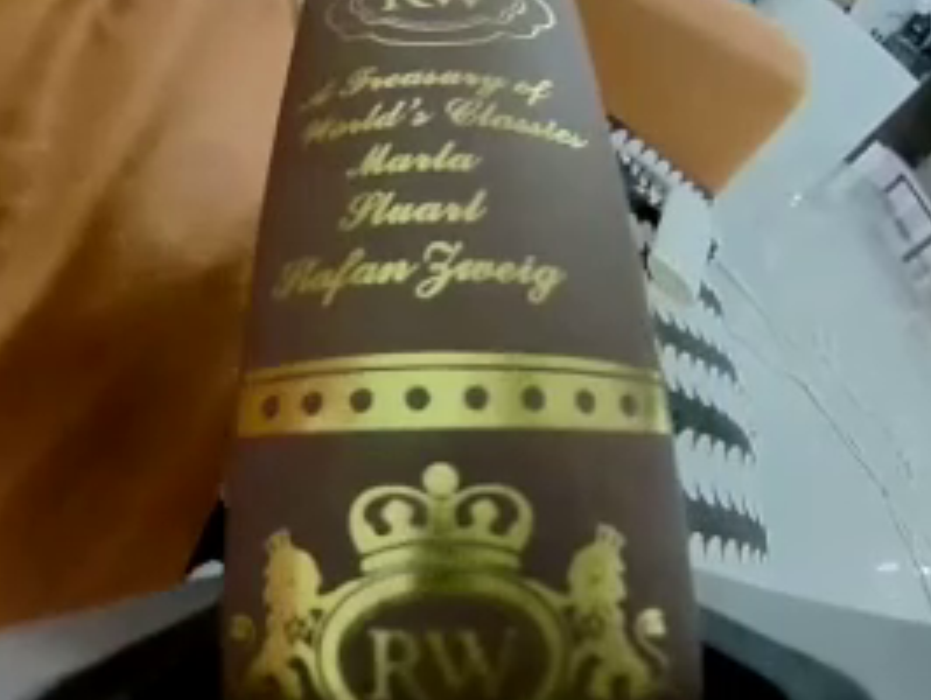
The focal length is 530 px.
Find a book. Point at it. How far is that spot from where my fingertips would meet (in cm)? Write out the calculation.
Where the fingertips would meet: at (484, 548), depth: about 11.0 cm
Book: at (442, 330), depth: about 7.1 cm
Ahead = object depth - fingertip depth = 7.1 - 11.0 = -3.9 cm
Right of the fingertips: about -0.9 cm
Down from the fingertips: about -5.0 cm
Distance = sqrt(ahead^2 + right^2 + down^2) = sqrt((-3.9)^2 + (-0.9)^2 + (-5.0)^2) = 6.4 cm
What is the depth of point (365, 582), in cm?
6.1
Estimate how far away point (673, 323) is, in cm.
34.9
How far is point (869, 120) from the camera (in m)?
2.299
